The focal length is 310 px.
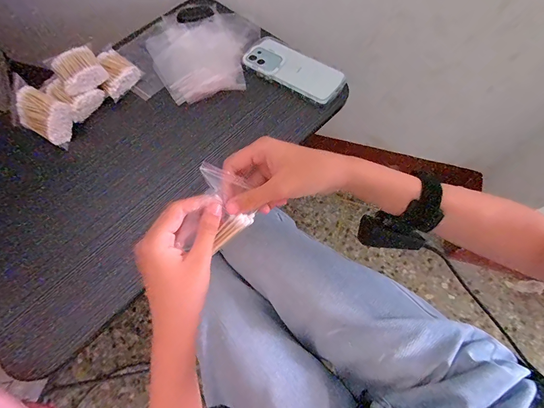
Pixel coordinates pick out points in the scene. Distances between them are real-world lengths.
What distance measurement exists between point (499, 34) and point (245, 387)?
2.137 ft

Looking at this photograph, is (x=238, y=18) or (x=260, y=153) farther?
(x=238, y=18)

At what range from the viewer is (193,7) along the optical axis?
55.5 centimetres

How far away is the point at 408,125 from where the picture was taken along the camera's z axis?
29.02 inches

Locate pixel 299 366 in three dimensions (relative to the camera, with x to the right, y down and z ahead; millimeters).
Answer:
(34, 198, 372)

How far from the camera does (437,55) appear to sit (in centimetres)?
57.2

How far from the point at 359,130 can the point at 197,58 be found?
0.474m

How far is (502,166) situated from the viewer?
69.2 cm

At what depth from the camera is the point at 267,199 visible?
0.297 meters

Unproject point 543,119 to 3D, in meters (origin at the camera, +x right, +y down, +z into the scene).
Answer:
(0.497, -0.156, 0.561)

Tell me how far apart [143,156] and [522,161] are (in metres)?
0.767

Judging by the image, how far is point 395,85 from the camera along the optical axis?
670 millimetres

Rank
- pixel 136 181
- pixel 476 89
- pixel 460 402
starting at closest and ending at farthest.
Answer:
pixel 460 402, pixel 136 181, pixel 476 89

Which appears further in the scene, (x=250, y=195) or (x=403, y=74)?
(x=403, y=74)

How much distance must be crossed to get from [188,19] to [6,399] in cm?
56.9

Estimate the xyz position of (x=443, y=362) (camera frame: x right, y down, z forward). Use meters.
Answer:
(0.194, 0.180, 0.347)

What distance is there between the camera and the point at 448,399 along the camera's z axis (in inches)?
12.96

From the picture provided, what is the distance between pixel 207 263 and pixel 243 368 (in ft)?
0.564

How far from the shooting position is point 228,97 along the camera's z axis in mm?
475

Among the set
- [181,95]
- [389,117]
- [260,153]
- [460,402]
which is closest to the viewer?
[260,153]

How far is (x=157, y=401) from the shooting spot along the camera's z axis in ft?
0.764

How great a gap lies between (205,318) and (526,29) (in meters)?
0.635
